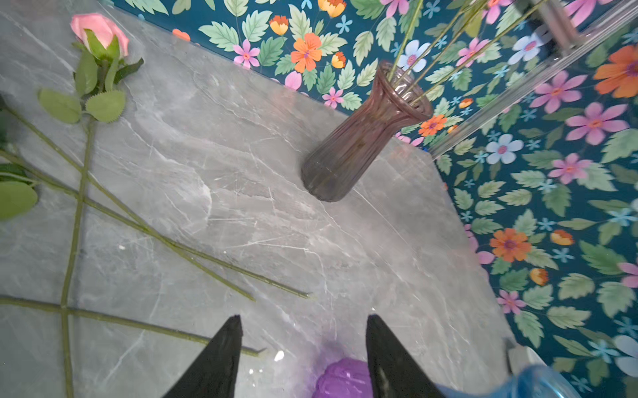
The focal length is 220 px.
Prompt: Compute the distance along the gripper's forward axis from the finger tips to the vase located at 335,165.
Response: 0.295 m.

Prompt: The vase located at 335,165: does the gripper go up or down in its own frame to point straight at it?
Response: Down.

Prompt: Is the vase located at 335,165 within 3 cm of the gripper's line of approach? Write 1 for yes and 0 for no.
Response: 0

